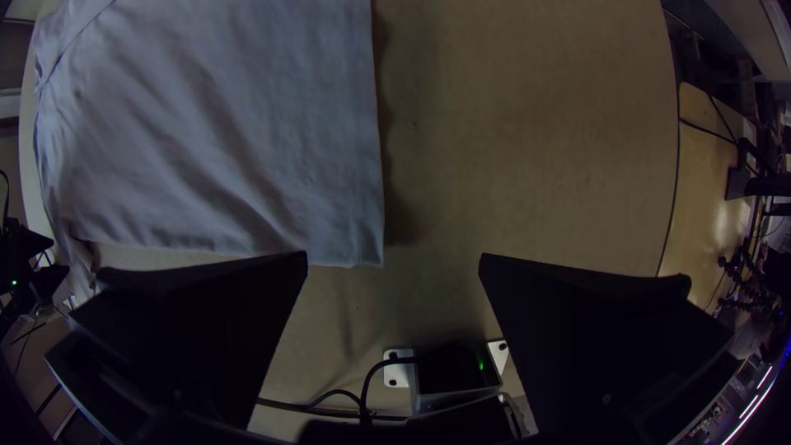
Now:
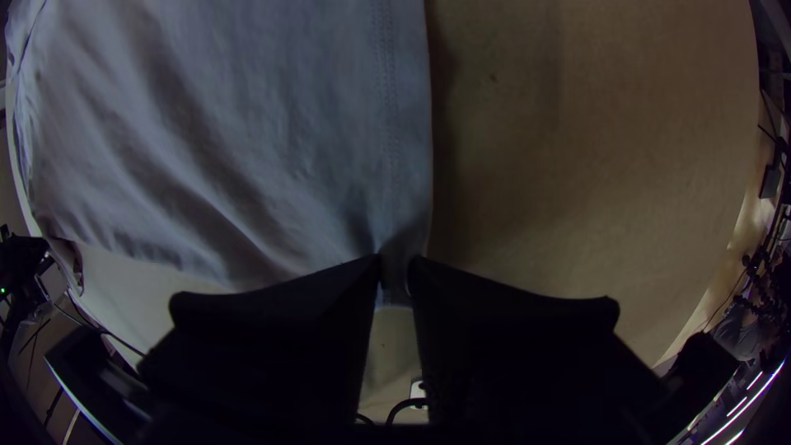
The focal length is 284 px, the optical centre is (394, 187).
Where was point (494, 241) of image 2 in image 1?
[425, 223]
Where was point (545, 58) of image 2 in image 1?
[446, 109]
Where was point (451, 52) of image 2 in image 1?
[390, 111]
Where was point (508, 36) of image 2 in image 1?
[423, 99]
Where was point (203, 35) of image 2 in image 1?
[250, 94]
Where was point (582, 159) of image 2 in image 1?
[479, 167]
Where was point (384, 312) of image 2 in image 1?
[357, 279]
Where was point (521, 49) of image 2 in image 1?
[431, 106]
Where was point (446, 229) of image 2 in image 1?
[393, 214]
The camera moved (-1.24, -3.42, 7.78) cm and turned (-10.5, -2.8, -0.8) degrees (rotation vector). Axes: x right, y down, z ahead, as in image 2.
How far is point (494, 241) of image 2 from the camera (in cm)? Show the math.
Same point in image 1: (425, 223)
Lens distortion: small
Corrected for the turn = (425, 223) rotated by (10.5, 2.8, 0.8) degrees = (439, 171)
Parallax in y = 171 - 241 = -70 px
Pixels from centre = 171 - 187 = -16 px
Depth = (focal length * move down - pixels from centre * move ahead) / parallax = (284 * (-3.42) - (-16) * 7.78) / (-70) = (-971.28 - (-124.48)) / (-70) = -846.8 / (-70) = 12.1 cm
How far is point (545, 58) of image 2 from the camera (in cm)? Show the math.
Same point in image 1: (446, 109)
Lens distortion: too large to triangulate
Estimated depth ≈ 8.7 cm
